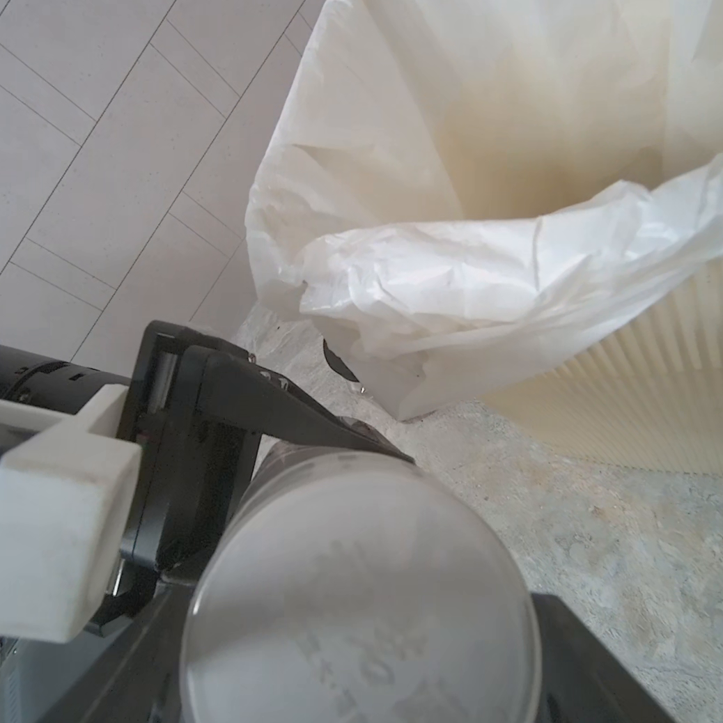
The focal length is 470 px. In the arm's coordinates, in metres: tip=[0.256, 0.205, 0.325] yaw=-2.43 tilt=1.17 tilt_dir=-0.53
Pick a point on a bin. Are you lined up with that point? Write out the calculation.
Bin: pixel (718, 383)
Spot straight below the gripper: (355, 615)
Gap right in the image ≈ 0.083 m
Gap up in the image ≈ 0.082 m
Image right, in the arm's axes = (cos(yaw), sin(yaw)) = (cos(-2.43), sin(-2.43)) = (-0.757, -0.653)
Image up, in the arm's axes = (-sin(yaw), cos(yaw)) = (0.653, -0.757)
Move = gap right · image right + gap up · image up = 0.083 · (-0.757, -0.653) + 0.082 · (0.653, -0.757) = (-0.009, -0.116) m
New position = tip + move = (0.256, 0.205) + (-0.009, -0.116) = (0.247, 0.089) m
Distance to move = √((-0.009)² + (-0.116)²) = 0.116 m
Lined up (within 0.02 m)? 0.116 ≥ 0.02, so no
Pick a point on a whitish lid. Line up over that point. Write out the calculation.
Whitish lid: pixel (356, 598)
Spot straight below the gripper: (355, 615)
Gap right in the image ≈ 0.011 m
Gap up in the image ≈ 0.000 m
Image right, in the arm's axes = (cos(yaw), sin(yaw)) = (cos(-2.43), sin(-2.43)) = (-0.757, -0.653)
Image up, in the arm's axes = (-sin(yaw), cos(yaw)) = (0.653, -0.757)
Move = gap right · image right + gap up · image up = 0.011 · (-0.757, -0.653) + 0.000 · (0.653, -0.757) = (-0.008, -0.007) m
New position = tip + move = (0.256, 0.205) + (-0.008, -0.007) = (0.248, 0.198) m
Distance to move = √((-0.008)² + (-0.007)²) = 0.011 m
Lined up to begin with (within 0.02 m)? 0.011 < 0.02, so yes
